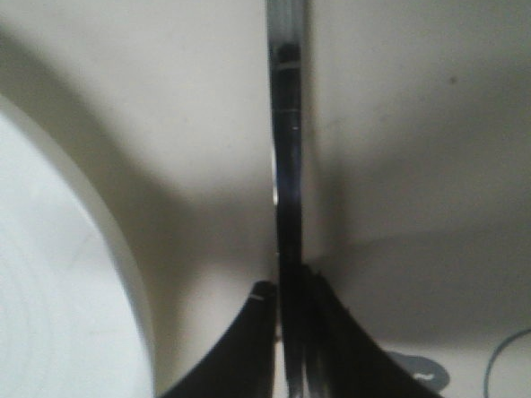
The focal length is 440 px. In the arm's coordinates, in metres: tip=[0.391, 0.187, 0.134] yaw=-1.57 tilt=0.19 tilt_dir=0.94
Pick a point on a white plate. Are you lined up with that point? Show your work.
White plate: pixel (76, 351)
Spot straight below the gripper: (298, 303)
Offset right in the image ≈ -0.072 m
Offset up in the image ≈ -0.022 m
Image right, in the arm's axes = (cos(yaw), sin(yaw)) = (cos(-1.57), sin(-1.57)) = (0.001, -1.000)
Image up, in the arm's axes = (-sin(yaw), cos(yaw)) = (1.000, 0.001)
Move = offset right × image right + offset up × image up = -0.072 × (0.001, -1.000) + (-0.022) × (1.000, 0.001) = (-0.022, 0.072) m
New position = tip + move = (0.391, 0.187) + (-0.022, 0.072) = (0.369, 0.259) m
Length of the move = √((-0.022)² + 0.072²) = 0.075 m
Lined up (within 0.02 m)? 0.075 ≥ 0.02, so no
